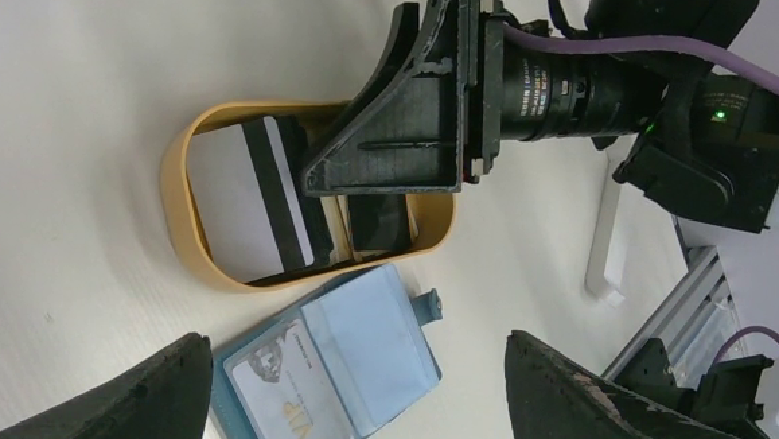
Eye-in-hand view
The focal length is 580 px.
- left or right for the thin card
= left
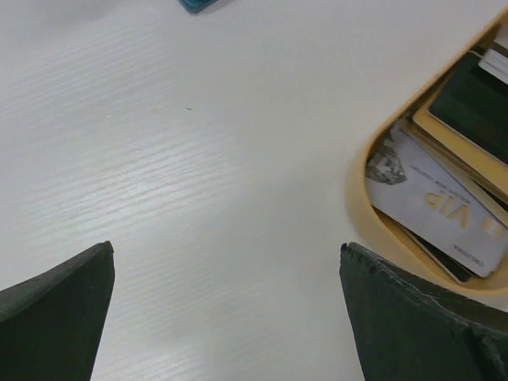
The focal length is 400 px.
- left or right for the pale card seen at 416,194
= right
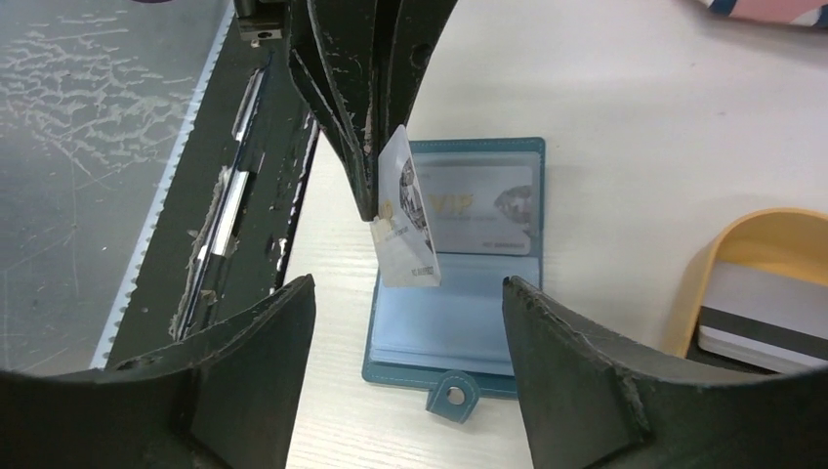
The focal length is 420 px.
- left or right for the pale credit card seen at 478,200
= right
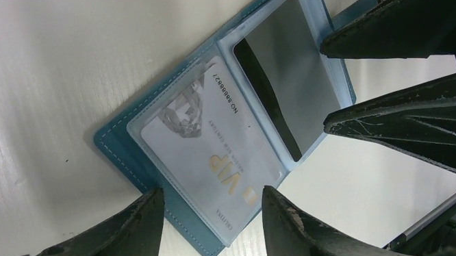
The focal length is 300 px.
- left or right for the card holder seen at 133,148
= left
